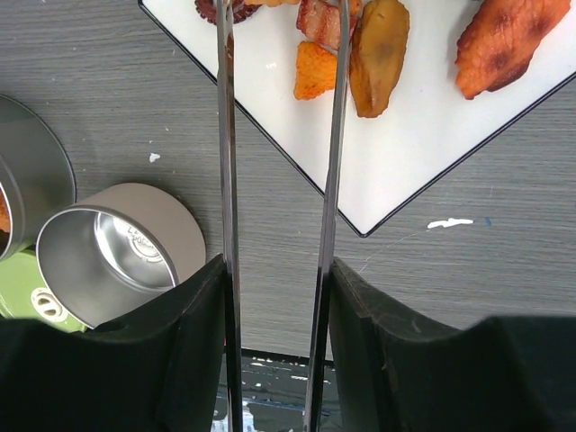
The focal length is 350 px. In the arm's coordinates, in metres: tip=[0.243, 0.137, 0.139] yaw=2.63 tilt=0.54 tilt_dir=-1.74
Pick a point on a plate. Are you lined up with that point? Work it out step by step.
Plate: pixel (397, 152)
Spot straight below the gripper: (311, 189)
Gap right in the image ≈ 0.056 m
Gap up in the image ≈ 0.028 m
Image right, in the arm's axes = (cos(yaw), sin(yaw)) = (cos(2.63), sin(2.63)) = (-0.872, 0.490)
Image up, in the arm's axes = (-sin(yaw), cos(yaw)) = (-0.490, -0.872)
Move = gap right · image right + gap up · image up = 0.056 · (-0.872, 0.490) + 0.028 · (-0.490, -0.872) = (-0.063, 0.003) m
New position = tip + move = (0.243, 0.137) + (-0.063, 0.003) = (0.180, 0.140) m
Length of the move = √((-0.063)² + 0.003²) = 0.063 m
Lined up (within 0.02 m)? 0.063 ≥ 0.02, so no
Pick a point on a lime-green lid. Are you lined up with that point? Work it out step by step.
Lime-green lid: pixel (24, 294)
Spot straight below the gripper: (311, 189)
Gap right in the image ≈ -0.299 m
Gap up in the image ≈ -0.133 m
Image right, in the arm's axes = (cos(yaw), sin(yaw)) = (cos(2.63), sin(2.63)) = (-0.872, 0.490)
Image up, in the arm's axes = (-sin(yaw), cos(yaw)) = (-0.490, -0.872)
Move = gap right · image right + gap up · image up = -0.299 · (-0.872, 0.490) + (-0.133) · (-0.490, -0.872) = (0.326, -0.031) m
New position = tip + move = (0.243, 0.137) + (0.326, -0.031) = (0.569, 0.106) m
Length of the move = √(0.326² + (-0.031)²) = 0.327 m
Lined up (within 0.02 m)? 0.327 ≥ 0.02, so no
